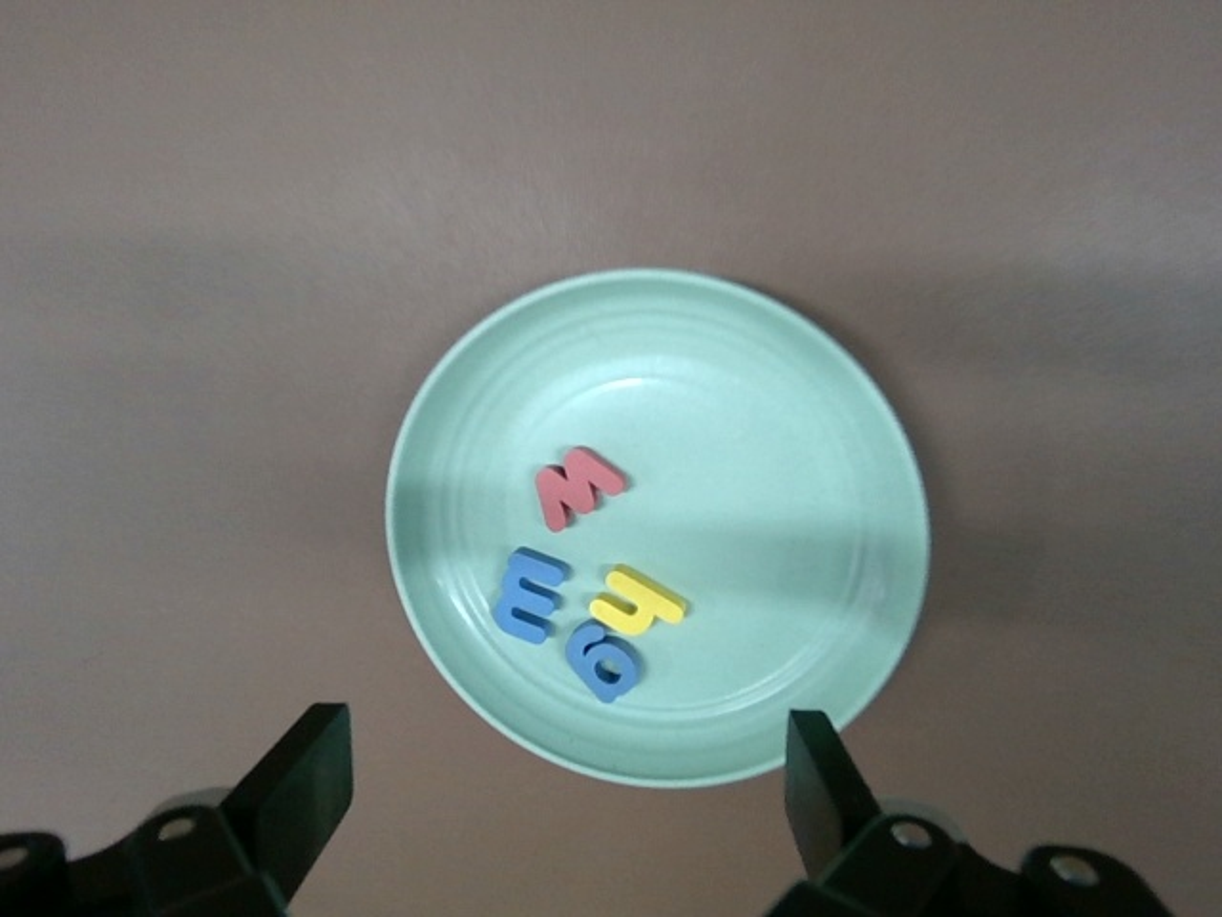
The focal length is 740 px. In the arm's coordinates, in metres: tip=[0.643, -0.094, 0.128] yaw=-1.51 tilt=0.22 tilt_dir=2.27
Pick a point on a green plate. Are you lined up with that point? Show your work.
Green plate: at (804, 478)
Spot straight below the gripper: (651, 549)
Error right in the image ≈ 0.058 m
Error up in the image ≈ 0.031 m
Image right, in the arm's axes = (cos(yaw), sin(yaw)) = (cos(-1.51), sin(-1.51)) = (0.061, -0.998)
Image up, in the arm's axes = (-sin(yaw), cos(yaw)) = (0.998, 0.061)
Move = error right * image right + error up * image up = 0.058 * (0.061, -0.998) + 0.031 * (0.998, 0.061) = (0.034, -0.056) m
Target = tip + move = (0.643, -0.094) + (0.034, -0.056) = (0.677, -0.150) m
Distance to move = sqrt(0.034^2 + (-0.056)^2) = 0.066 m
Lined up (within 0.02 m)? 0.066 >= 0.02, so no
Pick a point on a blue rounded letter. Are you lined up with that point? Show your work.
Blue rounded letter: at (604, 661)
Spot straight below the gripper: (651, 549)
Error right in the image ≈ -0.021 m
Error up in the image ≈ -0.051 m
Image right, in the arm's axes = (cos(yaw), sin(yaw)) = (cos(-1.51), sin(-1.51)) = (0.061, -0.998)
Image up, in the arm's axes = (-sin(yaw), cos(yaw)) = (0.998, 0.061)
Move = error right * image right + error up * image up = -0.021 * (0.061, -0.998) + (-0.051) * (0.998, 0.061) = (-0.052, 0.018) m
Target = tip + move = (0.643, -0.094) + (-0.052, 0.018) = (0.591, -0.076) m
Distance to move = sqrt((-0.052)^2 + 0.018^2) = 0.055 m
Lined up (within 0.02 m)? 0.055 >= 0.02, so no
